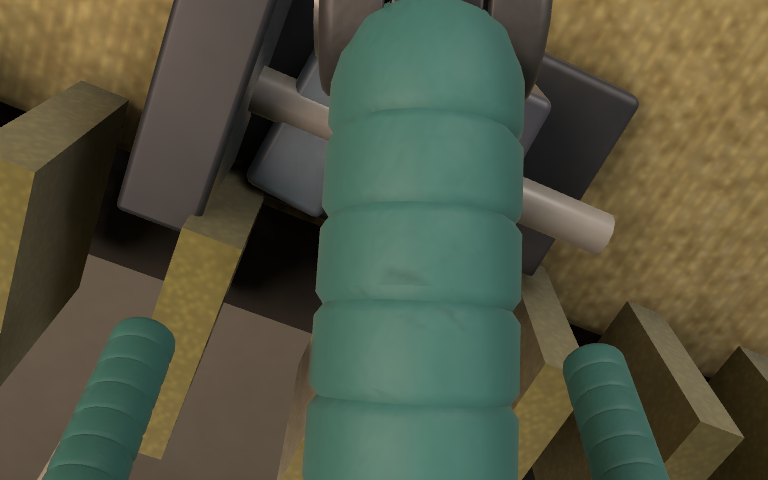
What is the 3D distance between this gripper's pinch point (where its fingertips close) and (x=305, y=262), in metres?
0.15

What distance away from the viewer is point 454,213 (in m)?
0.04

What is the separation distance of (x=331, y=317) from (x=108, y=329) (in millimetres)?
1326

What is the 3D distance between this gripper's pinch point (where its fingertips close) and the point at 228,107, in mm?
59

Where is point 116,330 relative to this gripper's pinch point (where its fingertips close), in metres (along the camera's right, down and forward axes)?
(-0.056, 0.018, 0.009)

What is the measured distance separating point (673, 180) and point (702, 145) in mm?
15

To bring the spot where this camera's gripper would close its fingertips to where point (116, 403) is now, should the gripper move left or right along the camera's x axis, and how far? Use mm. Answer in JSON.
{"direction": "left", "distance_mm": 50}

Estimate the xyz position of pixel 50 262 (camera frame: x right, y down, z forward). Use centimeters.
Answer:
(-10.3, 0.7, 20.4)

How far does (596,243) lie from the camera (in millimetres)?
204

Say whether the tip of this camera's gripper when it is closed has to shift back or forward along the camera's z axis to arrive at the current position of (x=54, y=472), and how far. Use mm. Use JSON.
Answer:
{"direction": "back", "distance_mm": 17}

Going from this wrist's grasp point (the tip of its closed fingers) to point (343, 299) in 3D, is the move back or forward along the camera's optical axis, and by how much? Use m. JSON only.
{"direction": "back", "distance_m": 0.090}

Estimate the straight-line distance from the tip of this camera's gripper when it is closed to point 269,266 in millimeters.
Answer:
153

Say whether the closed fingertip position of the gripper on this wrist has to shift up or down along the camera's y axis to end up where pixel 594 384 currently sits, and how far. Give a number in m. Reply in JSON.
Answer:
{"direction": "down", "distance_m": 0.029}

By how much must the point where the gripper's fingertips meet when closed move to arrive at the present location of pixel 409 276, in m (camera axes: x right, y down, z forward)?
(0.002, 0.001, -0.092)

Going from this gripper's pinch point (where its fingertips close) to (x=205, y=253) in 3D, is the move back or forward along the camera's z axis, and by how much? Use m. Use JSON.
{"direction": "forward", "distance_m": 0.040}

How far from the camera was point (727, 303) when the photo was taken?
0.26 metres

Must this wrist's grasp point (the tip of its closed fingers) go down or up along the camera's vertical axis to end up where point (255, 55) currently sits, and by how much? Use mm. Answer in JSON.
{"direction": "up", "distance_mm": 45}

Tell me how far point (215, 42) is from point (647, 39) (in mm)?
137

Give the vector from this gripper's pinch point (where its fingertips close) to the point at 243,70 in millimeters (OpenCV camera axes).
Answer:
(-33, -42, 27)

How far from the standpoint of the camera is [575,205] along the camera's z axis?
0.20m
